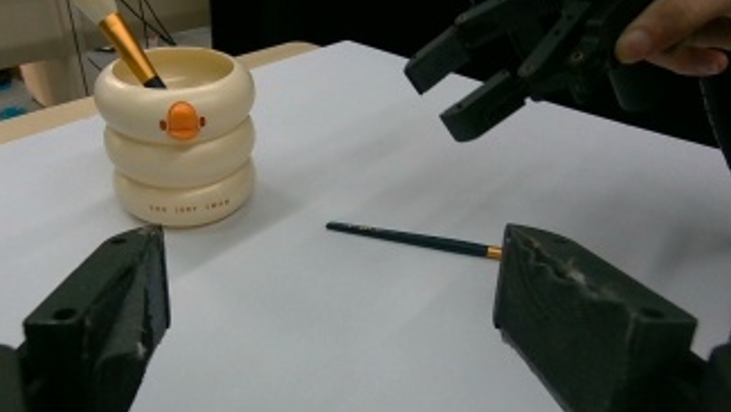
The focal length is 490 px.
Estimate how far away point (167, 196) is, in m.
0.319
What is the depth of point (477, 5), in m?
0.298
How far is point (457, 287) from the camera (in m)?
0.305
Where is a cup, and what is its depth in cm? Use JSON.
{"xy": [181, 127], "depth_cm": 28.5}
